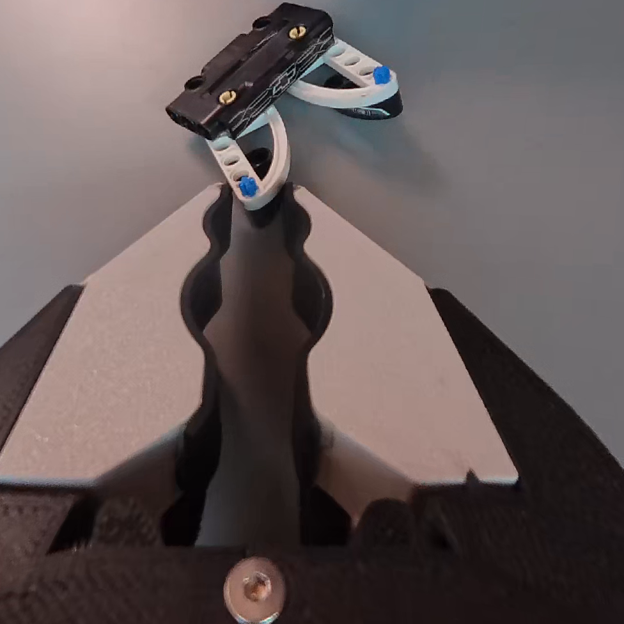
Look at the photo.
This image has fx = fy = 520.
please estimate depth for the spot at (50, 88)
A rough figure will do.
16 centimeters.
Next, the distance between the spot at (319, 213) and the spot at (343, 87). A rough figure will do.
6 centimeters.
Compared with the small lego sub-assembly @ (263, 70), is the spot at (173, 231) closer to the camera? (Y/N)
Y.
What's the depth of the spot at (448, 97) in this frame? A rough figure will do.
16 centimeters.
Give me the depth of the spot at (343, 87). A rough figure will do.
15 centimeters.
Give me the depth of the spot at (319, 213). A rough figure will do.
12 centimeters.
